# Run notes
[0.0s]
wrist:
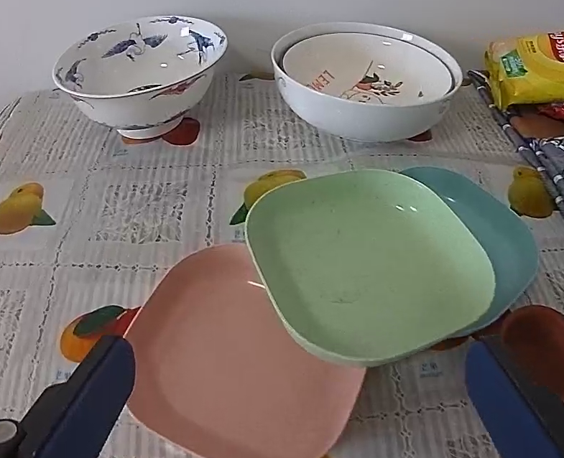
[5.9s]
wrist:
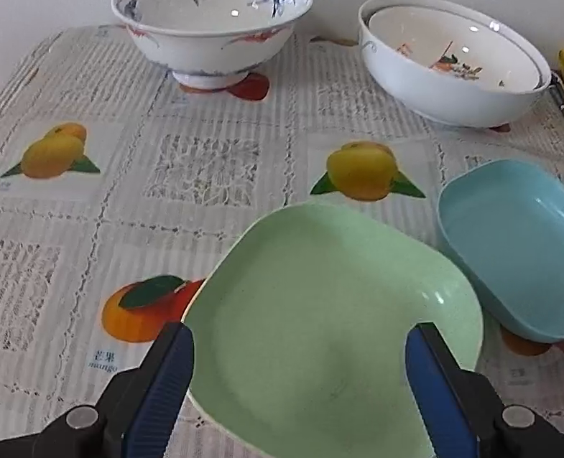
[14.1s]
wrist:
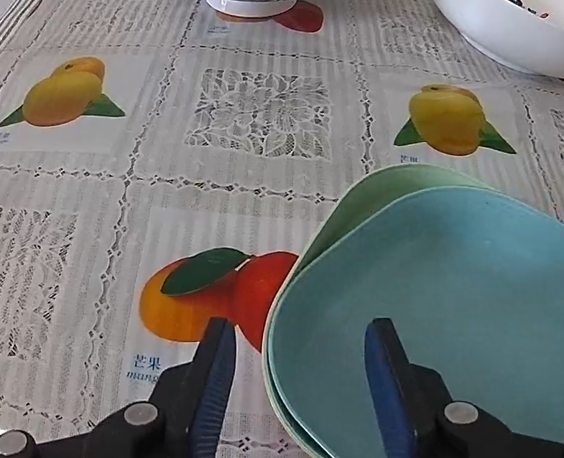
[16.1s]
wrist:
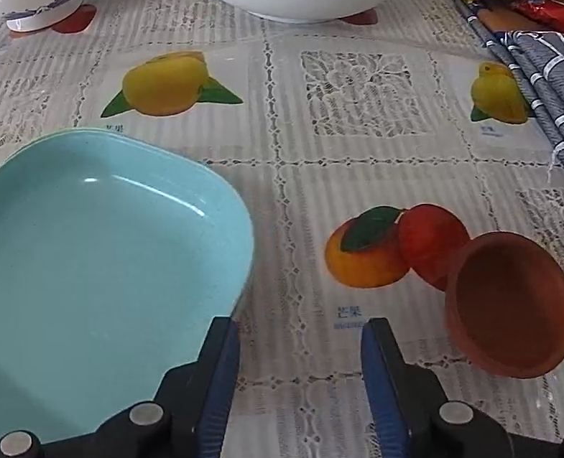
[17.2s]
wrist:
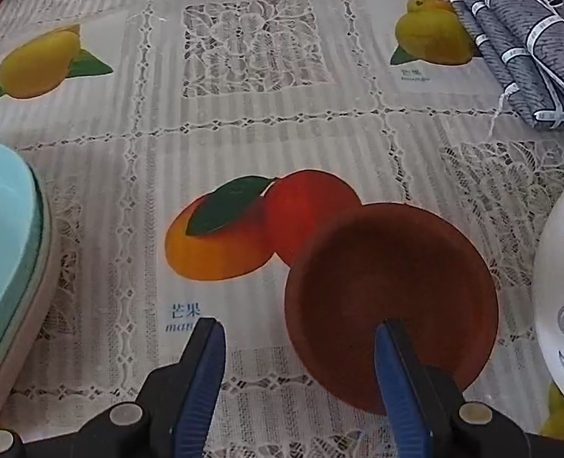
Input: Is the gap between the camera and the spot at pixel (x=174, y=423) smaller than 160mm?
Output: yes
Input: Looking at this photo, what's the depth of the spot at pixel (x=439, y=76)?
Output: 231mm, roughly.
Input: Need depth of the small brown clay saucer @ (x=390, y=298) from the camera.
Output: I'd estimate 149mm.
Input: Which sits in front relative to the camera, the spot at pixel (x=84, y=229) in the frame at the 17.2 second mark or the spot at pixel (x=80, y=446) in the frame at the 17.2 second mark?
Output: The closer one is the spot at pixel (x=80, y=446) in the frame at the 17.2 second mark.
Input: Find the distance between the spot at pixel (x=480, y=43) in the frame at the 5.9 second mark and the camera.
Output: The spot at pixel (x=480, y=43) in the frame at the 5.9 second mark sits about 425mm away.
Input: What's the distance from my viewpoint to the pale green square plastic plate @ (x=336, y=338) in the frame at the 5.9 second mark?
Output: Approximately 239mm.
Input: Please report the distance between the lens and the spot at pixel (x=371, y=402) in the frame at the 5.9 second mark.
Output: The camera is 217mm from the spot at pixel (x=371, y=402) in the frame at the 5.9 second mark.
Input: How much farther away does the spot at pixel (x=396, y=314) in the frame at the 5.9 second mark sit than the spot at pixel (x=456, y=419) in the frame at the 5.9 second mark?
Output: The gap is 173mm.
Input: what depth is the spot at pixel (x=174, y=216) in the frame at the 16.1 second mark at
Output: It's roughly 204mm from the lens.
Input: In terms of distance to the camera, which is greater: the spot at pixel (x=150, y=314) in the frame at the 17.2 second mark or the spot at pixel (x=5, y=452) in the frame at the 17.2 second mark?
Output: The spot at pixel (x=150, y=314) in the frame at the 17.2 second mark is more distant.
